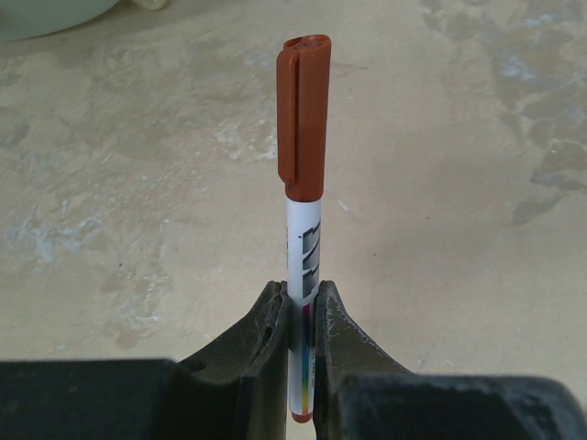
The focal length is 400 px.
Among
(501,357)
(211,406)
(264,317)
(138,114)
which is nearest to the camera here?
(211,406)

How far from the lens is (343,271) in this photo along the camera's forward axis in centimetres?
24.8

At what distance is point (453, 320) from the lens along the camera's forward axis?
23.8cm

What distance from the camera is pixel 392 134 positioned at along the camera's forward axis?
0.809 feet

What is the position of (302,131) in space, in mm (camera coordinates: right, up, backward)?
(2, 22, -100)

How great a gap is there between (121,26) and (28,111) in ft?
0.28

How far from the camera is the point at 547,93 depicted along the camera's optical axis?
23.5 cm

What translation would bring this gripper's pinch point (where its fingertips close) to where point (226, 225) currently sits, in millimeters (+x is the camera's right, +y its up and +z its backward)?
(-48, 22, -110)

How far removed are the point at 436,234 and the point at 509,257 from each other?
1.88 inches

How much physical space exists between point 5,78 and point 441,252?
31.1 centimetres

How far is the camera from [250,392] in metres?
0.05

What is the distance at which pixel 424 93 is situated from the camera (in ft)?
0.80

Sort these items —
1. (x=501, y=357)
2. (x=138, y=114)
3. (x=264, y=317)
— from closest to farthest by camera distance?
1. (x=264, y=317)
2. (x=501, y=357)
3. (x=138, y=114)

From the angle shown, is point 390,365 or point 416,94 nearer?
point 390,365

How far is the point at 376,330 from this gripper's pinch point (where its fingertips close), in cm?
11.5

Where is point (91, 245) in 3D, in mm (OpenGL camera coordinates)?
(-132, -17, -270)

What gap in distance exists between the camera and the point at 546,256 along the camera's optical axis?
0.23m

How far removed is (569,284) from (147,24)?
0.32m

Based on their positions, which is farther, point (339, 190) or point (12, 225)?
point (12, 225)

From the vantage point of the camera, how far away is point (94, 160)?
271 mm

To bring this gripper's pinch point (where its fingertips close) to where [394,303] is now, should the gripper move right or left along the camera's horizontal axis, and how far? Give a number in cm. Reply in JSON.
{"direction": "right", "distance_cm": 5.8}

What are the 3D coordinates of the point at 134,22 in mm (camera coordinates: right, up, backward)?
(-105, 131, -271)

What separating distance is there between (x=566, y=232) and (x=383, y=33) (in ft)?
0.56

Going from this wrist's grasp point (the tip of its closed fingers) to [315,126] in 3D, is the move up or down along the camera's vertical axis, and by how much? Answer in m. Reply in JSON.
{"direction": "up", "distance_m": 0.049}

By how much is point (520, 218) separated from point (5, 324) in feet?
1.12

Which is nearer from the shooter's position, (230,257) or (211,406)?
(211,406)

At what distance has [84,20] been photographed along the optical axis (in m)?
0.25
